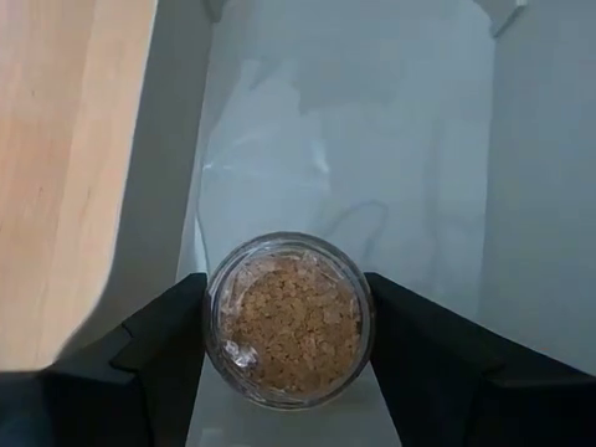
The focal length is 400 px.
> How much is the width of the small spice jar?
[A] 10 millimetres
[B] 69 millimetres
[C] 36 millimetres
[D] 19 millimetres
C
